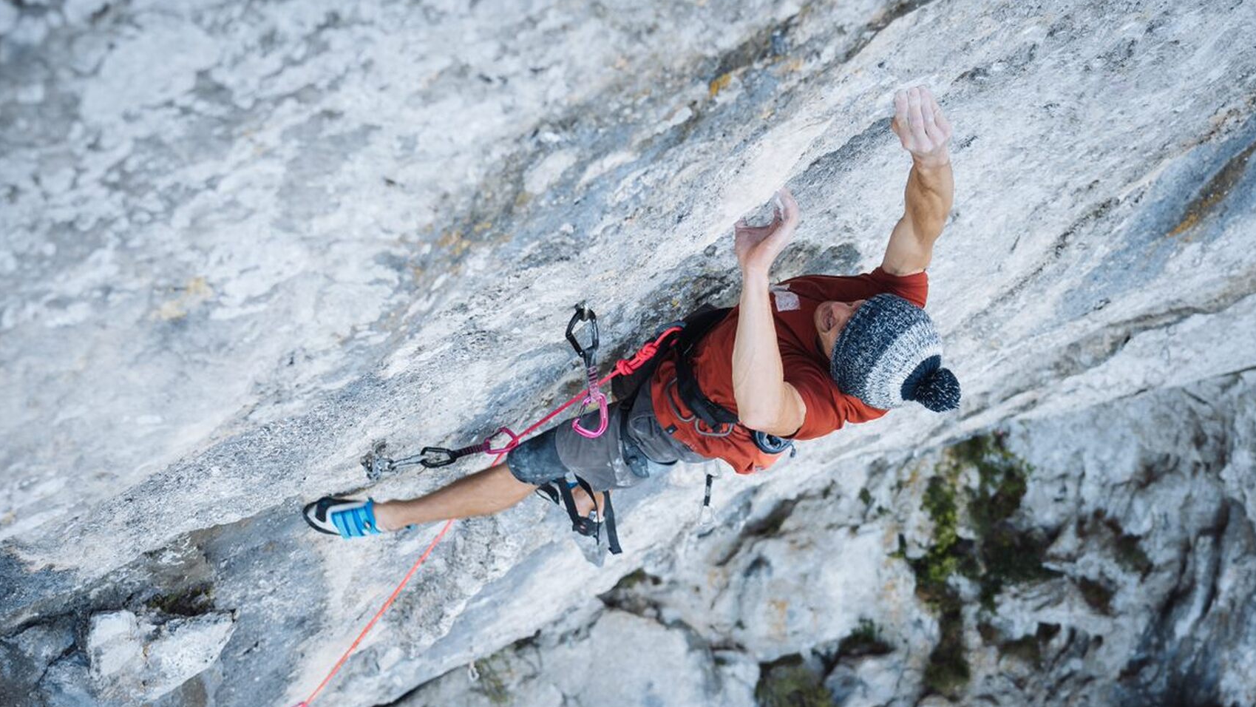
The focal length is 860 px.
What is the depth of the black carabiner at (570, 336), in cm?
357.6
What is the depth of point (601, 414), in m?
4.061
